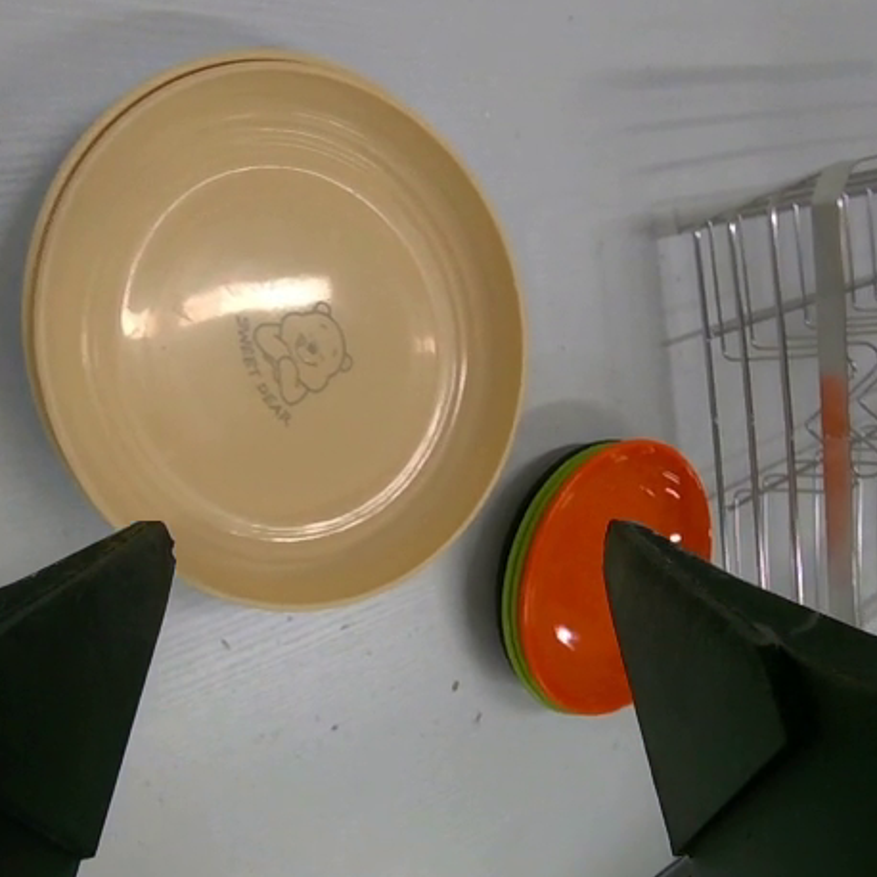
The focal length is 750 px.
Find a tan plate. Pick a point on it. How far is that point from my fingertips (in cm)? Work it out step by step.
Where the fingertips would meet: at (381, 536), depth ≈ 14.9 cm
Tan plate: at (274, 330), depth ≈ 30.4 cm
Ahead = object depth − fingertip depth = 30.4 − 14.9 = 15.5 cm
Right of the fingertips ≈ -5.0 cm
Down from the fingertips ≈ -6.7 cm
Distance = √(ahead² + right² + down²) = √(15.5² + (-5.0)² + (-6.7)²) = 17.6 cm
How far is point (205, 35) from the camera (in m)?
0.285
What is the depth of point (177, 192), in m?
0.272
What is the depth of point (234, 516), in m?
0.299
